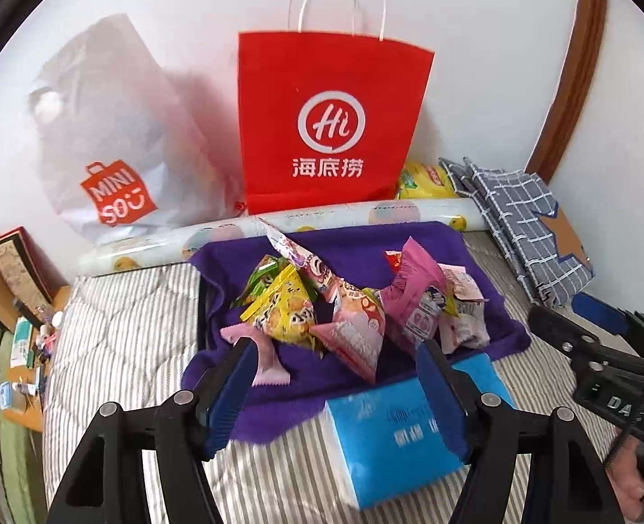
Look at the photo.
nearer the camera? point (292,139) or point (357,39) Closer: point (357,39)
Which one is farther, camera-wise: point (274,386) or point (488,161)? Point (488,161) is the farther one.
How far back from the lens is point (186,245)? About 12.3 inches from the camera.
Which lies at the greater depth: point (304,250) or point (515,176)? Point (515,176), it's more distant.
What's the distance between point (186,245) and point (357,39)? About 12.3 inches.
